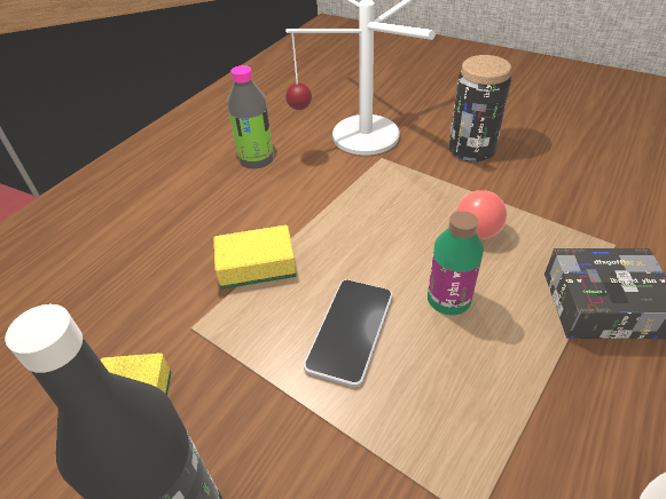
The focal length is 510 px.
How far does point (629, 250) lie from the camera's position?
61.7 cm

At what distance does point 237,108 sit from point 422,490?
58.2cm

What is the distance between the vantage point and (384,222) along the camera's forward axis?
2.435 ft

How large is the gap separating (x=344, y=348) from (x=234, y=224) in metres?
0.280

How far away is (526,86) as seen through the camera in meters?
1.017

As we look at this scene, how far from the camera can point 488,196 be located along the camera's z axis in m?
0.672

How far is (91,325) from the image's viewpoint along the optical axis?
631 mm

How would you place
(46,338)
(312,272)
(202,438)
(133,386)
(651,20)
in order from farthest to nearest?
(651,20)
(312,272)
(202,438)
(133,386)
(46,338)

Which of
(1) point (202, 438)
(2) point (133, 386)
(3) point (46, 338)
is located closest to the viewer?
(3) point (46, 338)

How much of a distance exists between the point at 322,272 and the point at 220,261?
13.3cm

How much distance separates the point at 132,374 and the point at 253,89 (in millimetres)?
456

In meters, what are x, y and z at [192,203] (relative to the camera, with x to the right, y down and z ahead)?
(-0.221, -0.073, 0.796)

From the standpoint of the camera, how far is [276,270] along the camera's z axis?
65.6 centimetres

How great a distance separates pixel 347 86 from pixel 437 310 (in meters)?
0.599

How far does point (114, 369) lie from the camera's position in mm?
540

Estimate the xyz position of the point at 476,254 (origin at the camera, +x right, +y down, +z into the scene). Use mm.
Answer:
(156, 6, 555)

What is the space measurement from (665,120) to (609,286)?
0.510 m

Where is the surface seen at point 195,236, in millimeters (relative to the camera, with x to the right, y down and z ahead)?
(-200, -19, 741)

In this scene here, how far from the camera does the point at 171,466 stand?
0.332 metres

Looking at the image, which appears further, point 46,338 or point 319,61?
point 319,61

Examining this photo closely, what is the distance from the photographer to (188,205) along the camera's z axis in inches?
31.18

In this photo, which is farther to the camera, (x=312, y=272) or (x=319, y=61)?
(x=319, y=61)
